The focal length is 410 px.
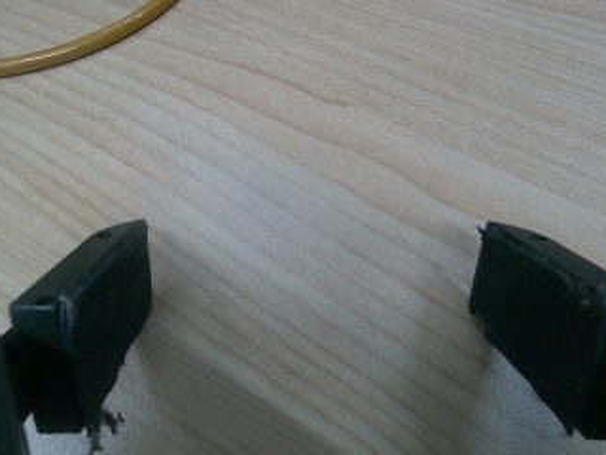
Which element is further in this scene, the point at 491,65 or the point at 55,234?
the point at 491,65

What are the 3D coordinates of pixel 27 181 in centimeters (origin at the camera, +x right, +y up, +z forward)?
(-8.0, 1.3, 11.3)

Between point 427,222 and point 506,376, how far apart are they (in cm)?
4.2

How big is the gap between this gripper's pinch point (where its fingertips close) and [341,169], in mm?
27

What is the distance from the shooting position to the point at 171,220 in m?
0.110

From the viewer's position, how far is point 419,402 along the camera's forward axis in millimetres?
94

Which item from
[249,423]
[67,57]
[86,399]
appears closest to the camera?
[86,399]

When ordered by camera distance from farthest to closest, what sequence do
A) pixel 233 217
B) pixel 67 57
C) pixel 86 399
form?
pixel 67 57 → pixel 233 217 → pixel 86 399

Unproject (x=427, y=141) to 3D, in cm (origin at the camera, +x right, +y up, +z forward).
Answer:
(3.7, 2.6, 12.8)

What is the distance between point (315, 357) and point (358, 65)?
0.098 metres

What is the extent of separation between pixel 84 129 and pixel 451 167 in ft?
0.368

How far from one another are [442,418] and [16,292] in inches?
4.17

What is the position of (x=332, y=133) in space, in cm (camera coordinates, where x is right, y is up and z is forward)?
(0.9, 2.9, 12.8)

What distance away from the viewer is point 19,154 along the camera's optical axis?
117mm

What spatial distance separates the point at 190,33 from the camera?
145mm

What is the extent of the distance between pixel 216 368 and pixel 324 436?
0.028m

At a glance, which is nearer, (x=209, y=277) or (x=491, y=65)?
(x=209, y=277)

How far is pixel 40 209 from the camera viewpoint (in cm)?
10.9

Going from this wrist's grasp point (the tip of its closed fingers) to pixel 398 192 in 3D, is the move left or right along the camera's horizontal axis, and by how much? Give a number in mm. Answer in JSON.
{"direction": "right", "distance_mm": 27}

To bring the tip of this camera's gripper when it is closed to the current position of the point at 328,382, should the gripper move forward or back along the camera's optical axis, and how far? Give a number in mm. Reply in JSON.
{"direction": "back", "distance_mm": 18}

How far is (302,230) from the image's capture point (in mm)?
112

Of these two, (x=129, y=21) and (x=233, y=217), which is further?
(x=129, y=21)

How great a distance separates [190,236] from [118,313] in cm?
4.0

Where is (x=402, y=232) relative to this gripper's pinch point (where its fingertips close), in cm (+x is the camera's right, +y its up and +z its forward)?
(2.7, 0.5, 0.1)

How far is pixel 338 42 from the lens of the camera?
147 millimetres

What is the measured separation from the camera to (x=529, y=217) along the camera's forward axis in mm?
118

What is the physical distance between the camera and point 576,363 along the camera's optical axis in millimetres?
65
